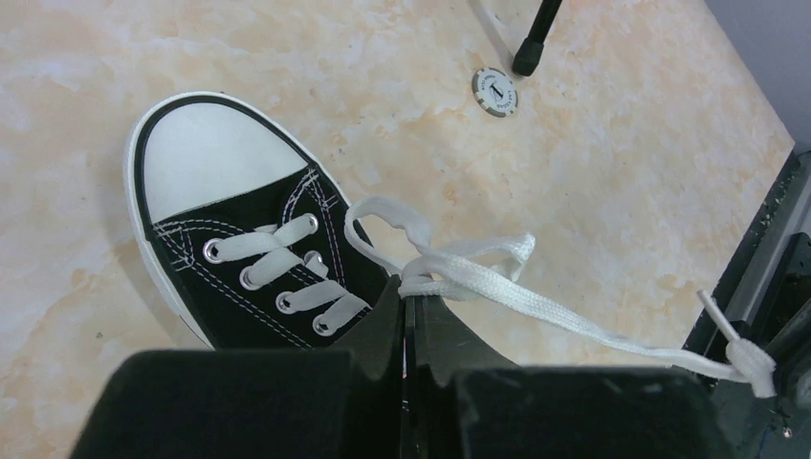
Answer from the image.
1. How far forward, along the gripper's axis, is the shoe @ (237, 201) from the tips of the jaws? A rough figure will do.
Close to 35 mm.
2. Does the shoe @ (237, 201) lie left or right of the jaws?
Pretty sure it's left.
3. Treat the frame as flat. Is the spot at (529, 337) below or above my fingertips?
The spot at (529, 337) appears below the fingertips in the frame.
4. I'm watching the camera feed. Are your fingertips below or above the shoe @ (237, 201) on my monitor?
The fingertips appear below the shoe @ (237, 201) in the camera image.
